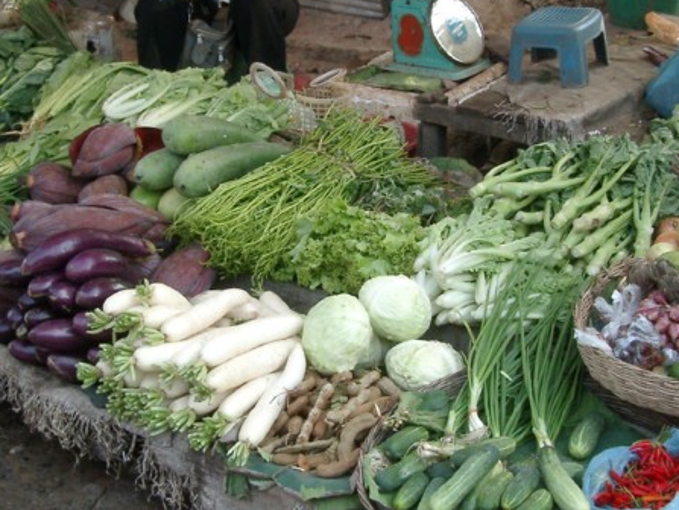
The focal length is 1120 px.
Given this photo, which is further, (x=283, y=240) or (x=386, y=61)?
(x=386, y=61)

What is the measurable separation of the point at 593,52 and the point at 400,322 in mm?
2564

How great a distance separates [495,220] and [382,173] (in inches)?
27.2

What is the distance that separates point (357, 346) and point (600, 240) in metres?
0.92

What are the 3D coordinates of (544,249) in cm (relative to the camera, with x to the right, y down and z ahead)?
(70, -2, 386)

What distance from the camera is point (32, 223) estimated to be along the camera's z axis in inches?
165

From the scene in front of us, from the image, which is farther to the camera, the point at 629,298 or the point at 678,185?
the point at 678,185

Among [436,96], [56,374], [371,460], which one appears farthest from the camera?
[436,96]

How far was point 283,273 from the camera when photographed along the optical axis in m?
4.09

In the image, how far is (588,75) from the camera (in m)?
5.41

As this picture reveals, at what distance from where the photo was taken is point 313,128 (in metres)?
5.02

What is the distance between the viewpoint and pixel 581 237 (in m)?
3.88

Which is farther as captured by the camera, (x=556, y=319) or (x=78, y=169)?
(x=78, y=169)

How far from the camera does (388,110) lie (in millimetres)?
5400

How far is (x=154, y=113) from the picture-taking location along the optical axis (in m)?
4.99

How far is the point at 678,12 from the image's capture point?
239 inches

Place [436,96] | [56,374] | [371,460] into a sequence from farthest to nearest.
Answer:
[436,96]
[56,374]
[371,460]

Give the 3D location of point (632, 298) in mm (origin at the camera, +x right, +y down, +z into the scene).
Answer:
(883, 130, 3413)

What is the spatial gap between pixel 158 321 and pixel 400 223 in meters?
0.97

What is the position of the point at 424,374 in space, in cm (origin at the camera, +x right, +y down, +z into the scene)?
(27, 38, 360)

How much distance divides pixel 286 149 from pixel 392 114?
2.93 ft

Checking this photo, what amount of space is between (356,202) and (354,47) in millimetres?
2824

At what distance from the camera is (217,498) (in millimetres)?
3583
